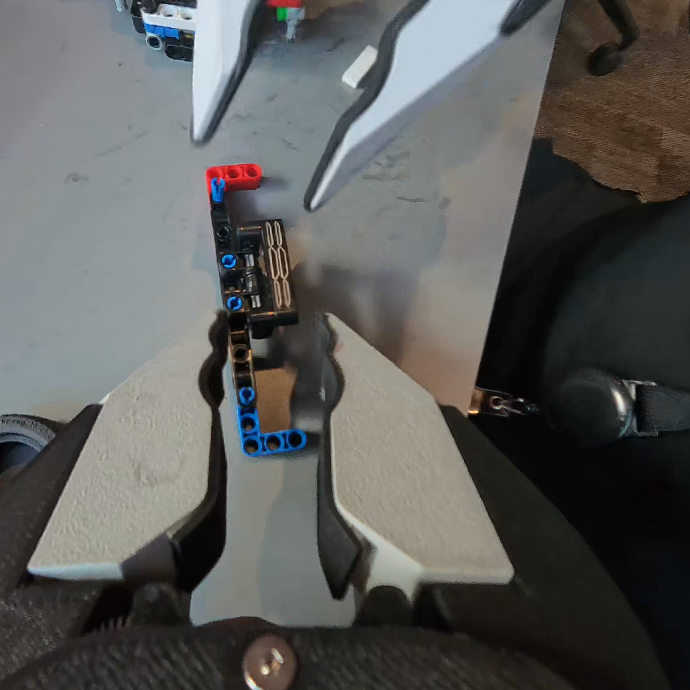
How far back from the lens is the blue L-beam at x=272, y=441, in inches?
That's 6.3 in.

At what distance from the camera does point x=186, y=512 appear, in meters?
Roughly 0.067 m from the viewpoint.

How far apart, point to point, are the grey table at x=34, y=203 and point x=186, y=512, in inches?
Approximately 6.5 in.

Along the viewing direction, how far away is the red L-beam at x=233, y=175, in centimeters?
The camera is 18.2 cm from the red L-beam at x=233, y=175.

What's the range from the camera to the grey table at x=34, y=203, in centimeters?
About 16.4 cm.

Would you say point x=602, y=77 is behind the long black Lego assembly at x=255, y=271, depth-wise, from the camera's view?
Yep.

